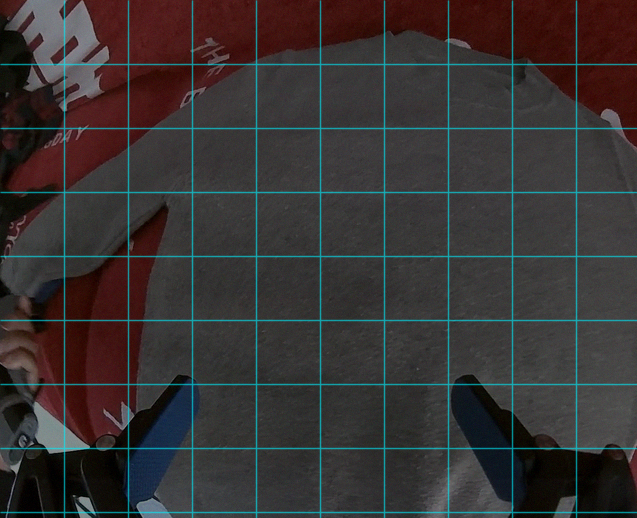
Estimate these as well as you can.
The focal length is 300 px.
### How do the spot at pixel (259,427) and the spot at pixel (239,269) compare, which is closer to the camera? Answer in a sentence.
The spot at pixel (259,427) sits closer.

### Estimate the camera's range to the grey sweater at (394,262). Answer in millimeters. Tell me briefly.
164 millimetres or so.

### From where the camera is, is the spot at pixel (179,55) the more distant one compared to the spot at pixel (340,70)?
yes

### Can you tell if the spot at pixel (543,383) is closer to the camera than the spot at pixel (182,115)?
yes

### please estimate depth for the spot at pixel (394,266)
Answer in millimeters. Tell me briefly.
164 millimetres from the camera.

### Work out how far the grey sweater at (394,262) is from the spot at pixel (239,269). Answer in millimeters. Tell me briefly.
Looks like 92 millimetres.

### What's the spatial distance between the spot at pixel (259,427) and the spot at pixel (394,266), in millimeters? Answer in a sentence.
My estimate is 122 millimetres.

